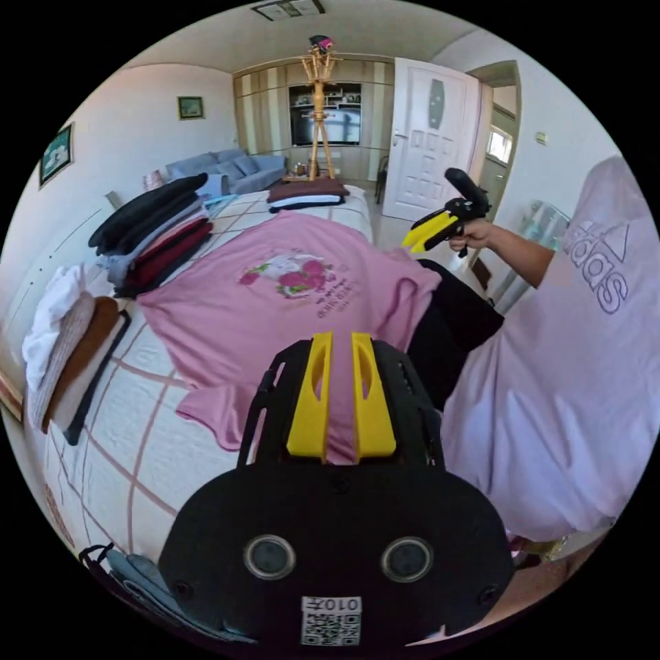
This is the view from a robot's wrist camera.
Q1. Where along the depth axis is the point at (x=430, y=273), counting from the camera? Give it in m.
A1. About 0.458 m

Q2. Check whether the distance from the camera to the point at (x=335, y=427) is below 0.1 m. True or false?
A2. False

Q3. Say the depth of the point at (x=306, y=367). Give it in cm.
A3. About 9.5 cm

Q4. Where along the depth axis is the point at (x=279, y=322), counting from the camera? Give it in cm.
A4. About 32.5 cm

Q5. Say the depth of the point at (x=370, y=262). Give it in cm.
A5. About 46.9 cm

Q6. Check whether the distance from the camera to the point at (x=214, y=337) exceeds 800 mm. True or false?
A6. False

